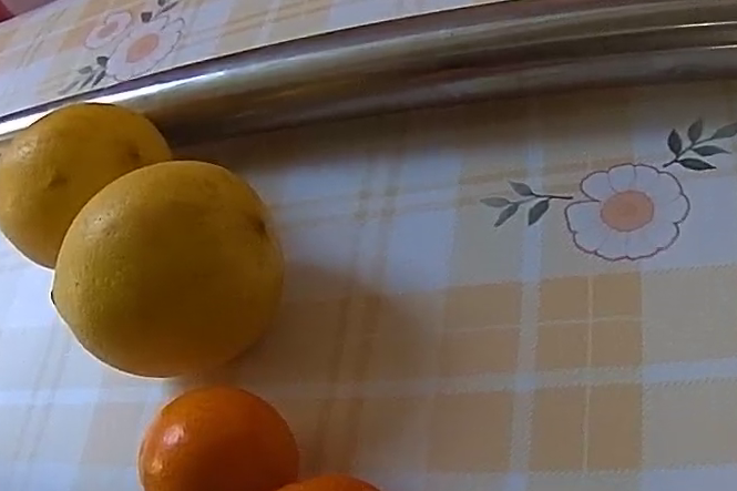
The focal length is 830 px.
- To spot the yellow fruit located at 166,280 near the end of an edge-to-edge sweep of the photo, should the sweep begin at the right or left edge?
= right
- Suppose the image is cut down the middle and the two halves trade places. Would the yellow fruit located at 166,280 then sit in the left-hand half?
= no
